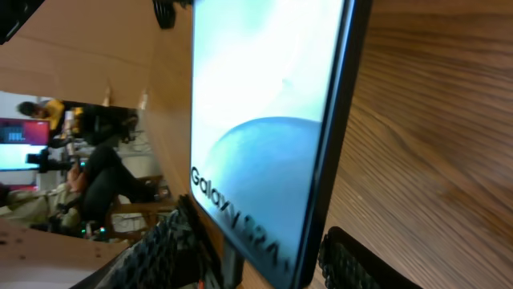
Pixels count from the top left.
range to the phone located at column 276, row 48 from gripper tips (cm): 7
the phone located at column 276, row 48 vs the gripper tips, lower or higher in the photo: higher
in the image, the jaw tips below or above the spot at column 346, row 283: above
